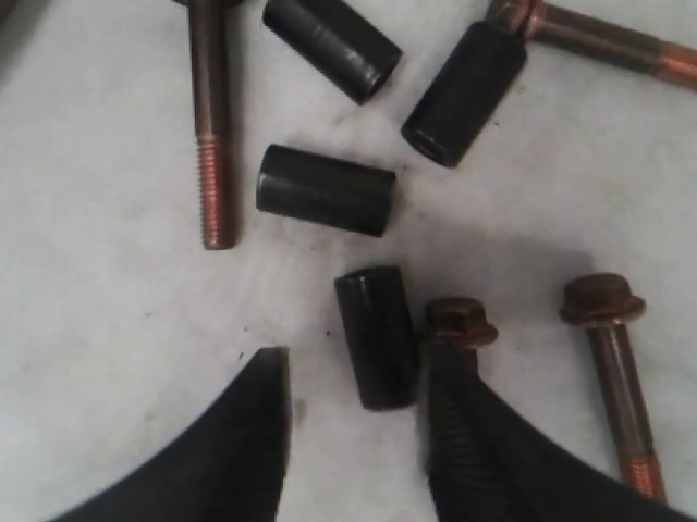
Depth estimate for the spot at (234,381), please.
Depth: 9.9 centimetres.
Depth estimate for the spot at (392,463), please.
Depth: 14.9 centimetres.
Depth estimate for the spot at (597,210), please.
Depth: 14.7 centimetres.
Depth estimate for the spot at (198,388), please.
Depth: 14.6 centimetres.
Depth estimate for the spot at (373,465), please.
Depth: 14.9 centimetres.
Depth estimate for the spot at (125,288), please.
Depth: 14.5 centimetres.
